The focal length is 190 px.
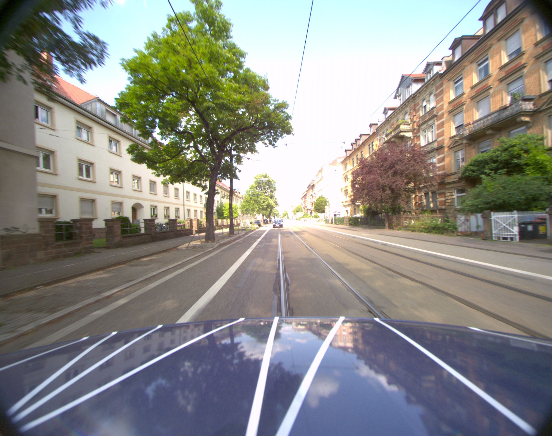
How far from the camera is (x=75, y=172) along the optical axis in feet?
47.1

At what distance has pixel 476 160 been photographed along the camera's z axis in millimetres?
14656

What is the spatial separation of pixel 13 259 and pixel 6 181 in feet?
8.63

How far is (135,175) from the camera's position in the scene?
66.7 ft

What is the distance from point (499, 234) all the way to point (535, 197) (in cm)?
383

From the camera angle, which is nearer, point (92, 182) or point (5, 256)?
point (5, 256)

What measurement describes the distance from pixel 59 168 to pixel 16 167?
910cm

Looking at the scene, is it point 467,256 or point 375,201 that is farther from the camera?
point 375,201

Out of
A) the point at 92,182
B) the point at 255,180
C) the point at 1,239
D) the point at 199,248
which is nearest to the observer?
the point at 1,239

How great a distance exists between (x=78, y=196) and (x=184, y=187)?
17037mm

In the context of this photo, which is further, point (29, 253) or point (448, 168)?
point (448, 168)

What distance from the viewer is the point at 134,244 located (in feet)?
39.0

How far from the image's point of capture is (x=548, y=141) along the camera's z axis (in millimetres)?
12210

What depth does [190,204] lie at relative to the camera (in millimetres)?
32801

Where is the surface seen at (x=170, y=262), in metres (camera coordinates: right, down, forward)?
(-4.54, 1.81, 8.25)

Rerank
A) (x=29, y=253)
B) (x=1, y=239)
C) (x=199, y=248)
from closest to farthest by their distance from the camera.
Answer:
(x=1, y=239)
(x=29, y=253)
(x=199, y=248)

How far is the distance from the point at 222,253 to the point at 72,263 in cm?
588

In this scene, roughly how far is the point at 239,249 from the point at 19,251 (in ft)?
26.8

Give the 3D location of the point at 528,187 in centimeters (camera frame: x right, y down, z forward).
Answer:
(1451, -189, 1120)

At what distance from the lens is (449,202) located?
63.4 feet

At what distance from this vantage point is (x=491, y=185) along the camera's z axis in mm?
12173

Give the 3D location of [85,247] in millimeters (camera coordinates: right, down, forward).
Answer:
(-8835, 1254, 8919)

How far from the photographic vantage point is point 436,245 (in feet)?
32.9
